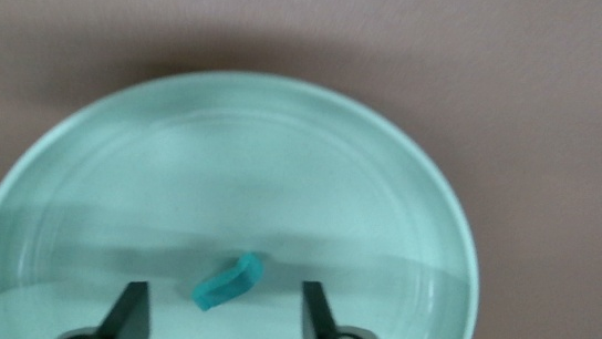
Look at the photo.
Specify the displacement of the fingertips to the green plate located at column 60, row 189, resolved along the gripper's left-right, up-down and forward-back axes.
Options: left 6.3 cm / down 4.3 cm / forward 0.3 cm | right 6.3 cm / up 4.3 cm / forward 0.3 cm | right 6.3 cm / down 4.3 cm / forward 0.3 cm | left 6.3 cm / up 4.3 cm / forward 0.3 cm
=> left 6.3 cm / up 4.3 cm / forward 0.3 cm
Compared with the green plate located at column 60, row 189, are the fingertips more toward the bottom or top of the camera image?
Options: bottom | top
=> bottom
